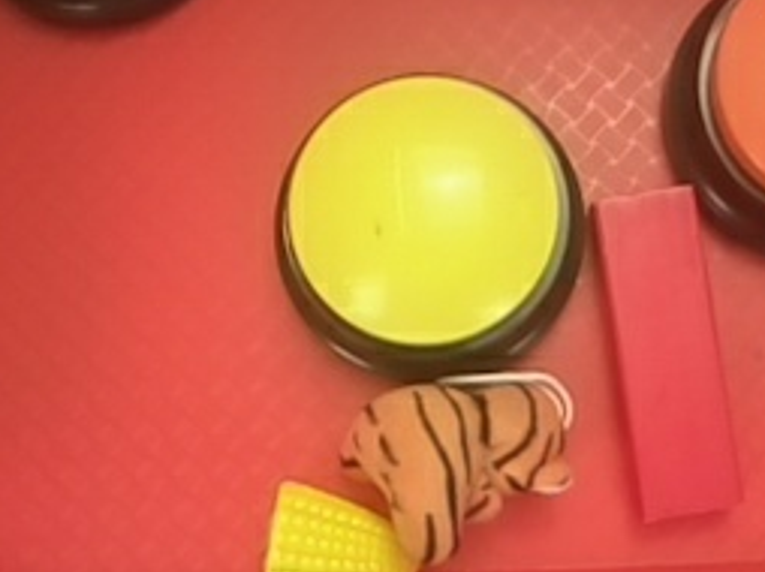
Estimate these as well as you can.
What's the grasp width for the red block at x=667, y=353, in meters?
0.030 m
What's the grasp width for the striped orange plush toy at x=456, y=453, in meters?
0.037 m
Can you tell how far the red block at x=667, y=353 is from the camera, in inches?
11.0 in
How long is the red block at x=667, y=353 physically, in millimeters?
91 mm
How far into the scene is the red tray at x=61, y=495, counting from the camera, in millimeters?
287 mm
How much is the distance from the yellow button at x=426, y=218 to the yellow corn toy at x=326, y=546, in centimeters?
9.1 cm
